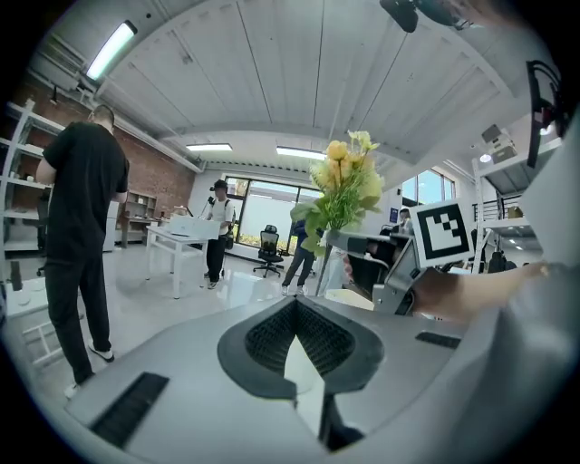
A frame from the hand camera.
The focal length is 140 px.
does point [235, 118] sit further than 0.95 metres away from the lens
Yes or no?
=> yes
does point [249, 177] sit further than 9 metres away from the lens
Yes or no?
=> no
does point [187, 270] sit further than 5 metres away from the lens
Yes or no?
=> no
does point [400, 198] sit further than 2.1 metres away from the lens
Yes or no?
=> yes
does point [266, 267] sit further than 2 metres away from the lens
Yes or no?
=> yes
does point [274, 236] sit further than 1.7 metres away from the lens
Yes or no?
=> yes
